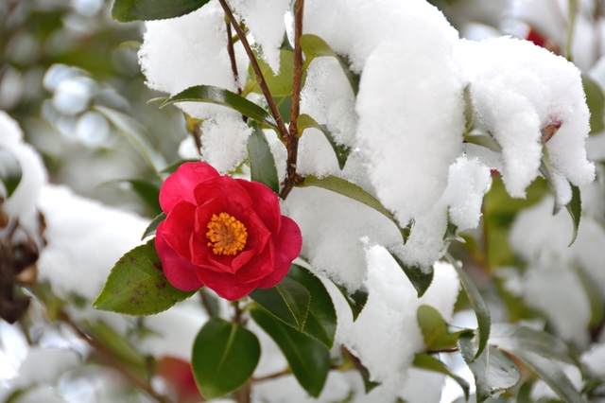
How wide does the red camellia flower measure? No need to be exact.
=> 0.07 metres.
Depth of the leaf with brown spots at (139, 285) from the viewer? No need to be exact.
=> 0.44 metres.
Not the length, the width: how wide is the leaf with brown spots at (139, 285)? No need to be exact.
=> 0.03 metres.
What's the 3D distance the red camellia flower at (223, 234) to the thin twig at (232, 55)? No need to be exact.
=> 0.10 metres.
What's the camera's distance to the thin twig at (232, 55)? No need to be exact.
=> 0.46 metres.
